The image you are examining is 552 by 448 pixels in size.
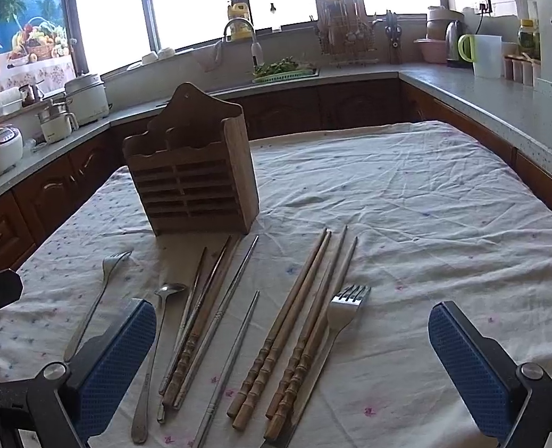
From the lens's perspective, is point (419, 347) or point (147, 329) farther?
point (419, 347)

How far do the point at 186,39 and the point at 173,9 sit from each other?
0.822 feet

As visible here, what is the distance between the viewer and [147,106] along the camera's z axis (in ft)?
5.294

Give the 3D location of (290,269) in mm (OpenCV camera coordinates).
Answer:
(14, 45, 322)

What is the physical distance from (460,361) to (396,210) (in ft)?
1.038

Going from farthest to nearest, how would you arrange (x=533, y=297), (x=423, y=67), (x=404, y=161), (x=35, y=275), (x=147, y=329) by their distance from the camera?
1. (x=423, y=67)
2. (x=404, y=161)
3. (x=35, y=275)
4. (x=533, y=297)
5. (x=147, y=329)

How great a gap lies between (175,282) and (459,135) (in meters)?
0.549

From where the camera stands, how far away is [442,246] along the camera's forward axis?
0.299 metres

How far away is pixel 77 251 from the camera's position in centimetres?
42.8

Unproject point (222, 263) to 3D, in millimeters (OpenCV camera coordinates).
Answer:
(-58, 43, 350)

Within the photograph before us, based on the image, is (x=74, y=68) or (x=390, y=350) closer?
(x=390, y=350)

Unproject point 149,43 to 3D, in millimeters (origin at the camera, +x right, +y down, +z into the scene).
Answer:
(-905, -1246, 1917)

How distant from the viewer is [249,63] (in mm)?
1731

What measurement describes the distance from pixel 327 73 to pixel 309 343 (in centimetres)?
136.4

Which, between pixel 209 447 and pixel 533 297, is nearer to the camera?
pixel 209 447

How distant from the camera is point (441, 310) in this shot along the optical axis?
95 millimetres

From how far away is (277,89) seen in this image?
4.268ft

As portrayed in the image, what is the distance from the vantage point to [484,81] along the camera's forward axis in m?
0.818

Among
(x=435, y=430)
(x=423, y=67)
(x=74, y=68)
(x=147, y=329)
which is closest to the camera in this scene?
(x=147, y=329)

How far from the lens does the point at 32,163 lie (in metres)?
1.023

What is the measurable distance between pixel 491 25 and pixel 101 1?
8.337ft

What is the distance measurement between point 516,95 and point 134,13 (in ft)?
7.632

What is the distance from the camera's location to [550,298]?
0.202m
